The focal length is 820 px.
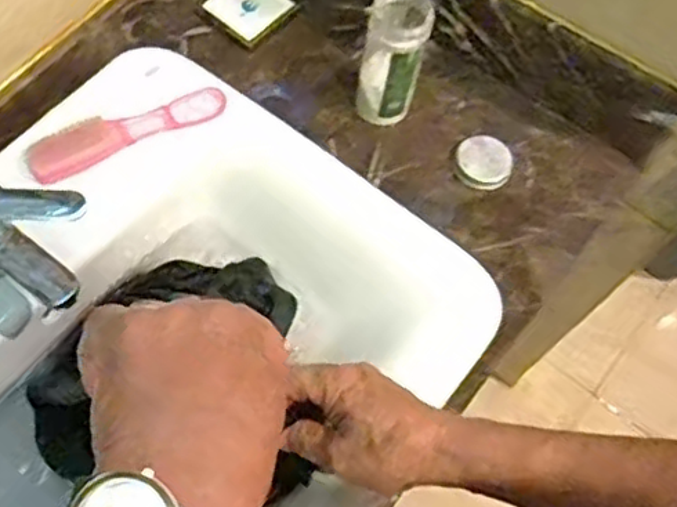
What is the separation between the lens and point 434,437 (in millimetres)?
529

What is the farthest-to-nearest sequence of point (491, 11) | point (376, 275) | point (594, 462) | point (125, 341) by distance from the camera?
point (491, 11)
point (376, 275)
point (594, 462)
point (125, 341)

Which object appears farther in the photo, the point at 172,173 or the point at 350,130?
the point at 350,130

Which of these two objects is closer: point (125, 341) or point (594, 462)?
point (125, 341)

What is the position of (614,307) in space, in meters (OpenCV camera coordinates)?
(0.503, 0.100, 1.615)

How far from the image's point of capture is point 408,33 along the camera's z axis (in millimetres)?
798

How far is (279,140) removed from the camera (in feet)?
2.548

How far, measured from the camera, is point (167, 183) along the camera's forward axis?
2.542 ft

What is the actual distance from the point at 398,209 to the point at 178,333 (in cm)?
44.0

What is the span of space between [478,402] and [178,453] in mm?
1237

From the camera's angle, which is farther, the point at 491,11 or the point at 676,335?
the point at 676,335

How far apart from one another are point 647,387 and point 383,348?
970 mm

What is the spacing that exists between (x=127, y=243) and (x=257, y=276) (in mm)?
143

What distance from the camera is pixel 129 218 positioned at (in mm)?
772

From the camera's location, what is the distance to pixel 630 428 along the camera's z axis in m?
1.545

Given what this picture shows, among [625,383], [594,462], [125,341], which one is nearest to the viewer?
[125,341]

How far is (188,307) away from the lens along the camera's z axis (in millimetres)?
355

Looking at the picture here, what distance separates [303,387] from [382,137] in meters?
0.399

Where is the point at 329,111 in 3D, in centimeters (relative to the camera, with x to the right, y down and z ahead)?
(-1.3, -15.8, 91.9)

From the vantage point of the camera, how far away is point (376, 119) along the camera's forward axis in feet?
2.977

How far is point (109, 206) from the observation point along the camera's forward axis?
763 mm

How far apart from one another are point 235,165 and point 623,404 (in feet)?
3.418

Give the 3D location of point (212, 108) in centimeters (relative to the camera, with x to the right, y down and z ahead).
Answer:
(-12.3, -13.9, 77.7)
